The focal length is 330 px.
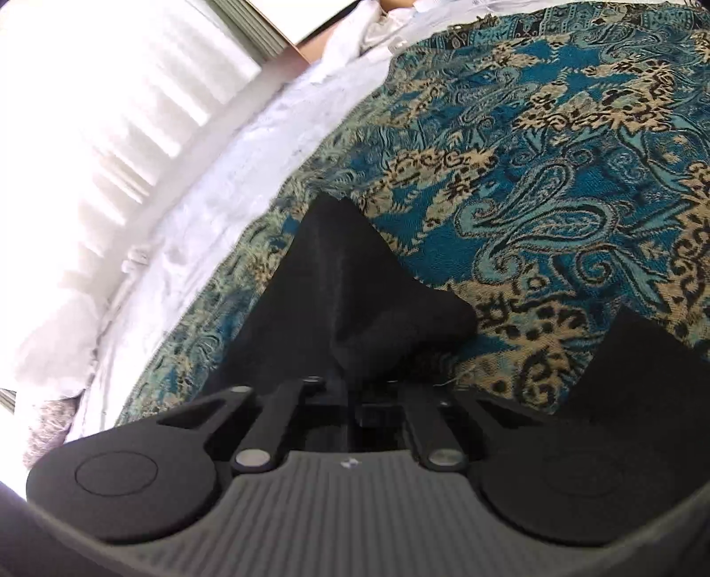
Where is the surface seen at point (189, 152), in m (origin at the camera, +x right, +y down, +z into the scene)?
(-0.725, -0.587, 1.264)

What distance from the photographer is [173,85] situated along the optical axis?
3.633 feet

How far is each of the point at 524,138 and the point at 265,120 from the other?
0.973 meters

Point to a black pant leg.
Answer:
(350, 283)

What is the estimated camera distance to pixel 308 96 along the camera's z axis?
727 mm

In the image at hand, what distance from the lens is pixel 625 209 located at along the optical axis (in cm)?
11.0

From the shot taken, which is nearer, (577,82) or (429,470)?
(429,470)

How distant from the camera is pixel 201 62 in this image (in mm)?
1124

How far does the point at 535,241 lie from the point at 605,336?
6.0 centimetres

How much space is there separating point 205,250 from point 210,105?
1.106 metres

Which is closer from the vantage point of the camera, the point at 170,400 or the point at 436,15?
the point at 170,400

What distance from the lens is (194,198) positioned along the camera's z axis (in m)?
0.970

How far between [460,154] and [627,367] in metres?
0.182

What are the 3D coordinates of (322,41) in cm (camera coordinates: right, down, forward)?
(-11.7, -94.1, 102.4)

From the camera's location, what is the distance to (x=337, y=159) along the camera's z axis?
1.165 feet

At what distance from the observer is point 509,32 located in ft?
0.852

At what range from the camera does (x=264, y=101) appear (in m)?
1.350
